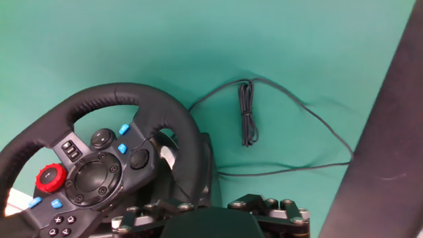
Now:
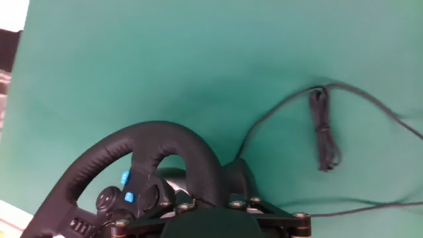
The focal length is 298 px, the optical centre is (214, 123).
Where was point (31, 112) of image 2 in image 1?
out of view
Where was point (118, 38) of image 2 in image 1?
[78, 12]
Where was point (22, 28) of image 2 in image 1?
out of view
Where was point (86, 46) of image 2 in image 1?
[45, 17]
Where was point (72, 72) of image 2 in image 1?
[30, 41]
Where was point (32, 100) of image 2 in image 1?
out of view
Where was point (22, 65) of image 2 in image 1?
out of view
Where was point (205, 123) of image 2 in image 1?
hidden
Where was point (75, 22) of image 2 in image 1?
out of view
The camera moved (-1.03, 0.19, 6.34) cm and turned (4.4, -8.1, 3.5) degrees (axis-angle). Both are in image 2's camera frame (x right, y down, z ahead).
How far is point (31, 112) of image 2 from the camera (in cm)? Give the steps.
Same point in image 1: out of view, so can't triangulate
Estimated depth: about 51.6 cm
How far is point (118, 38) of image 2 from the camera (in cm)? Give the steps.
Same point in image 1: (78, 12)
Lens distortion: small
Corrected for the turn = (78, 12) rotated by (-4.4, 8.1, -3.5) degrees = (123, 49)
Disparity in y = 49 - 38 = 11 px
Pixels from centre = 49 - 123 = -74 px
Depth = (focal length * move down - pixels from centre * move ahead) / disparity = (298 * 0.19 - (-74) * 6.34) / 11 = (56.62 - (-469.16)) / 11 = 525.78 / 11 = 47.8 cm
